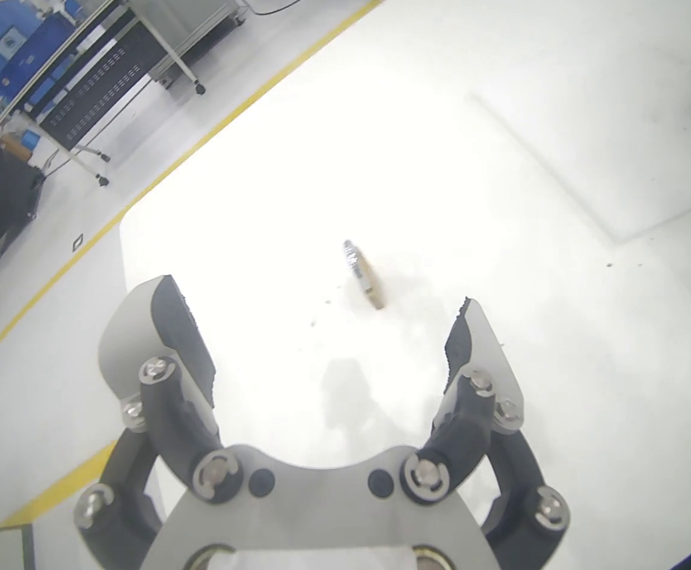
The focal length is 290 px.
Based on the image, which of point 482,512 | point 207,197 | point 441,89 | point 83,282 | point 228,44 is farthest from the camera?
point 228,44

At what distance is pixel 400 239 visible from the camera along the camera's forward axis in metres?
0.260

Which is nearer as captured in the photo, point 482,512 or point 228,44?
point 482,512

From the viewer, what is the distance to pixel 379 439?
0.208 m

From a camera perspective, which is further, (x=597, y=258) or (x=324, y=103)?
(x=324, y=103)

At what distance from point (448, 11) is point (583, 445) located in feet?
1.549

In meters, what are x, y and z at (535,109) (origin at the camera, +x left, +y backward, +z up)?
(-0.171, -0.260, 0.158)

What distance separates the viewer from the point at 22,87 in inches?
58.44

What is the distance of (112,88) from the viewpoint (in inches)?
71.66

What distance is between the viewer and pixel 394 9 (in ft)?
1.261

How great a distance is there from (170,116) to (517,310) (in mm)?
2859

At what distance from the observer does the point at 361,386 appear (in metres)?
0.227

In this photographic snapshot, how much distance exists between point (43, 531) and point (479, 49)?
2.210m

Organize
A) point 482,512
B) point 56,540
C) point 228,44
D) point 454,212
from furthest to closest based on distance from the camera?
point 228,44, point 56,540, point 454,212, point 482,512

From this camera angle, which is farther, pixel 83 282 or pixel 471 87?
pixel 83 282

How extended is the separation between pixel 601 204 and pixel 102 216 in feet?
8.983

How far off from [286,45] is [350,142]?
7.152 ft

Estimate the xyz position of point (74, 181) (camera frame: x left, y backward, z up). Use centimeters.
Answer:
(269.5, -255.8, 103.1)

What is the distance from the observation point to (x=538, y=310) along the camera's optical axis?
8.14 inches

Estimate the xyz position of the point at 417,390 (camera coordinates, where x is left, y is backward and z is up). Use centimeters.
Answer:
(-5.2, -21.2, -7.7)

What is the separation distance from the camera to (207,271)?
1.069 feet

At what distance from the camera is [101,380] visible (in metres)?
1.343

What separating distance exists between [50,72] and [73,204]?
47.63 inches
